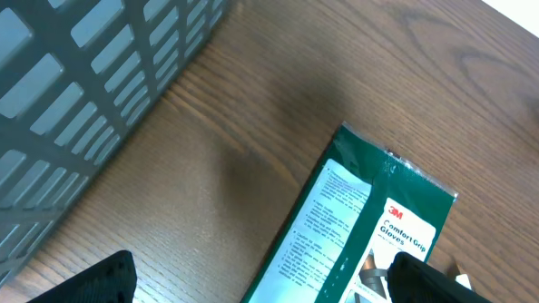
**Question:** Work out how far the gripper fingertips are from the green packet. Give it in cm. A rough figure will do.
**Answer:** 21

